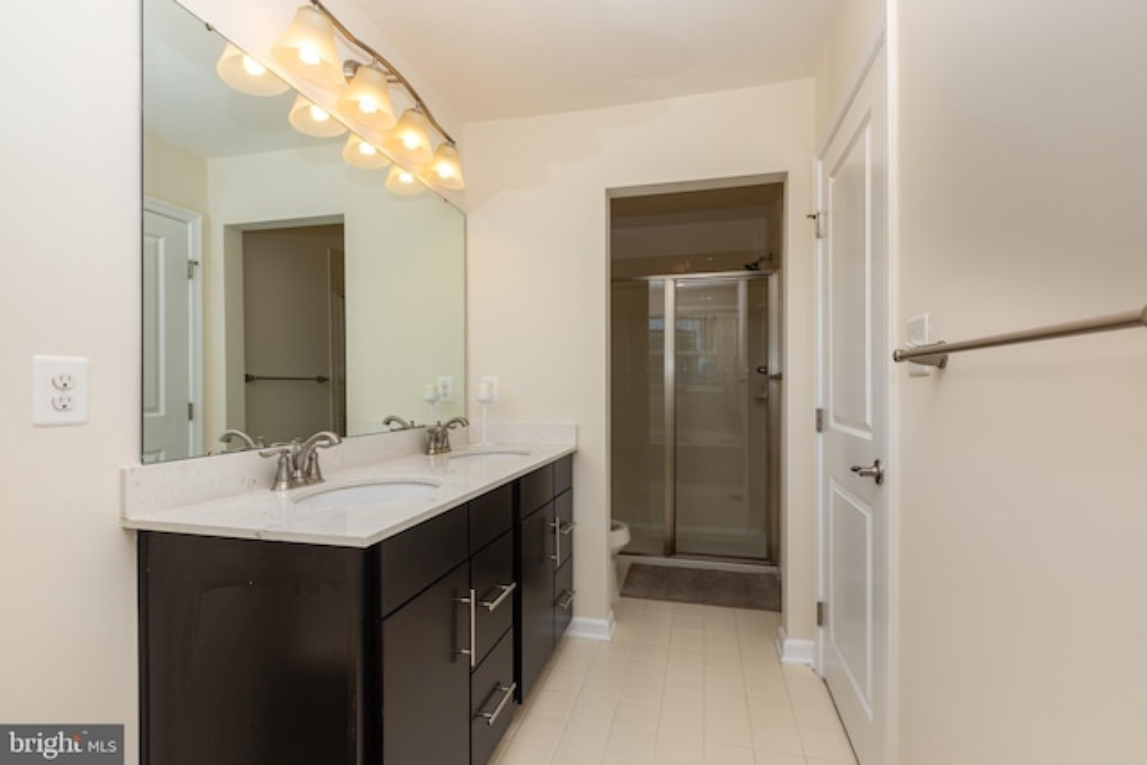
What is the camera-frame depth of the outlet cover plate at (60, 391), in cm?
87.1
